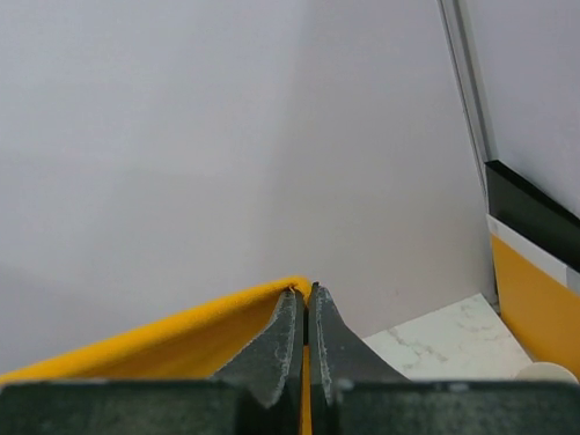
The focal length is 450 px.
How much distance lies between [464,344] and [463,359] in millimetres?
34

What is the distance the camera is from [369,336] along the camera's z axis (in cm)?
90.6

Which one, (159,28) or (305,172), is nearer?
(159,28)

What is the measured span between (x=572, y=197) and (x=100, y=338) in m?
0.825

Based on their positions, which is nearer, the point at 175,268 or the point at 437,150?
the point at 437,150

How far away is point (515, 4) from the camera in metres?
0.525

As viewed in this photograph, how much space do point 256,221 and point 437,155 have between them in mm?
327

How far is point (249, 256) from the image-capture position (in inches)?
32.06

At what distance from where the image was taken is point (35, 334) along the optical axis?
2.807ft

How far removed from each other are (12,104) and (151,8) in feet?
0.827

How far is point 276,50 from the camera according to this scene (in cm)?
67.3

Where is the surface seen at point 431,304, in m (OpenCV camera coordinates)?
(0.282, 0.175, 0.884)

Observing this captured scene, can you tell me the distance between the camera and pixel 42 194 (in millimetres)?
745

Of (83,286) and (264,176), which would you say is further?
(83,286)

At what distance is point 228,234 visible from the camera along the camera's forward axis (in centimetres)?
79.4

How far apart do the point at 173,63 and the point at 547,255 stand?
59.4cm

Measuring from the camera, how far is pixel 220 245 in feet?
2.630

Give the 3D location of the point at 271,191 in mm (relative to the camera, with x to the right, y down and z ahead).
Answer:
(-30, -43, 765)

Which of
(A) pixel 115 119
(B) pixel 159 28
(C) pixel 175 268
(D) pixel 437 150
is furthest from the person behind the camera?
(C) pixel 175 268

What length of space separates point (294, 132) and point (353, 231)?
209 mm

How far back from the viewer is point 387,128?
0.731m

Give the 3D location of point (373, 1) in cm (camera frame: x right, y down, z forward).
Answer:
(12.0, -31.0, 65.1)

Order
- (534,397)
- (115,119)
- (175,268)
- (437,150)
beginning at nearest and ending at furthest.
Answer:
(534,397) → (115,119) → (437,150) → (175,268)
